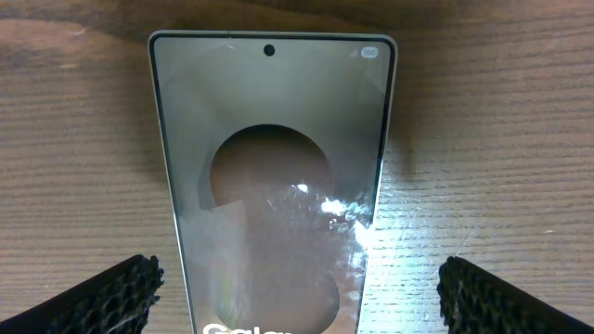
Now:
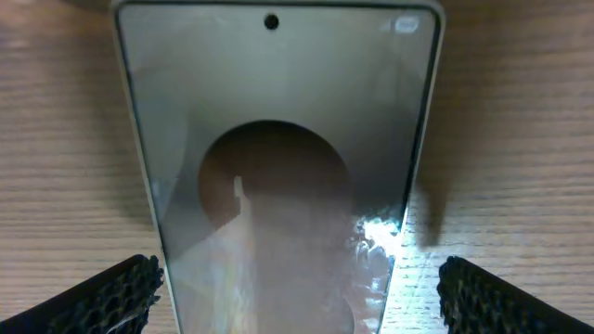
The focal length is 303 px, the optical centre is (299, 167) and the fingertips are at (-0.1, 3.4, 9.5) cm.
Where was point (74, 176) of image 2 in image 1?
[106, 173]
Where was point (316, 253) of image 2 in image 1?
[306, 234]
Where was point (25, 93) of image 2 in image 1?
[70, 104]
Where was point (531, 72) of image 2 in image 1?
[469, 87]
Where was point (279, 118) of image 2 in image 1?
[276, 122]
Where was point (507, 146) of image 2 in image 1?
[455, 144]
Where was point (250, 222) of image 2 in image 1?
[251, 208]
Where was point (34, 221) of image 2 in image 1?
[68, 212]
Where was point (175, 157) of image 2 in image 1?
[192, 155]
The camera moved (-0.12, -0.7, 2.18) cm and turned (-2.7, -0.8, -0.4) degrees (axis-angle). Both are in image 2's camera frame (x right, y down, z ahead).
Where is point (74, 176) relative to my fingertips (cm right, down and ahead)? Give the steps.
Match in image 1: (106, 173)
Lens distortion: small
Without the rotation = (106, 173) rotated by (2.7, 0.8, 0.4) degrees = (112, 157)
Parallax in x = 112 - 74 = 38 px
Pixels from centre = 112 - 299 = -187 px
Depth = (focal length · move right - pixels from centre · move ahead) / parallax = (303 · (-0.12) - (-187) · 2.18) / 38 = (-36.36 - (-407.66)) / 38 = 371.3 / 38 = 9.8 cm
Right of the camera = (x - centre x) · depth / focal length = (74 - 299) · 9.8 / 303 = -7.3 cm
Down from the camera = (y - centre y) · depth / focal length = (176 - 167) · 9.8 / 303 = 0.3 cm
Offset = (right, down, depth) - fingertips = (-7.3, 0.3, 9.8) - (-0.1, 3.4, 9.5) = (-7.2, -3.1, 0.3) cm
Between the fingers? no
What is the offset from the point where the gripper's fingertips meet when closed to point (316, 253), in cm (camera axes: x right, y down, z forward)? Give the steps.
Match in image 1: (306, 234)
Lens distortion: small
Without the rotation = (306, 234) rotated by (2.7, 0.8, 0.4) degrees = (310, 219)
Parallax in y = 219 - 253 = -34 px
Pixels from centre = 219 - 167 = 52 px
Depth = (focal length · move down - pixels from centre · move ahead) / parallax = (303 · (-0.7) - 52 · 2.18) / (-34) = (-212.1 - 113.36) / (-34) = -325.46 / (-34) = 9.6 cm
Right of the camera = (x - centre x) · depth / focal length = (316 - 299) · 9.6 / 303 = 0.5 cm
Down from the camera = (y - centre y) · depth / focal length = (253 - 167) · 9.6 / 303 = 2.7 cm
Offset = (right, down, depth) - fingertips = (0.5, 2.7, 9.6) - (-0.1, 3.4, 9.5) = (0.6, -0.7, 0.1) cm
Between the fingers? yes
